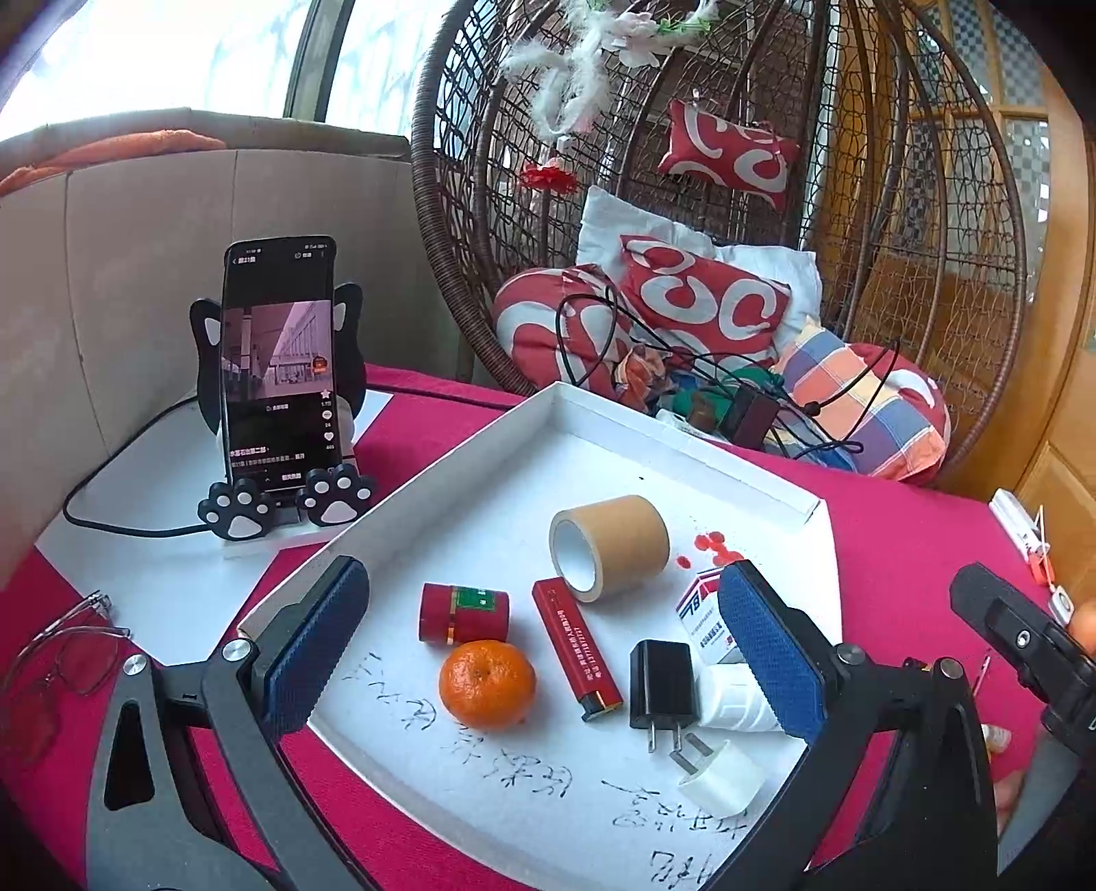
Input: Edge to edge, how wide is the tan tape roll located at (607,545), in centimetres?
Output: My estimate is 6.6 cm.
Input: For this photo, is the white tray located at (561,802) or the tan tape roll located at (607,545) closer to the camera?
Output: I'd say the white tray.
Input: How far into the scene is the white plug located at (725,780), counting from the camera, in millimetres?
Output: I'd estimate 123 mm.
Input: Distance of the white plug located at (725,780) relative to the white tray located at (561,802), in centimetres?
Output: My estimate is 7.0 cm.
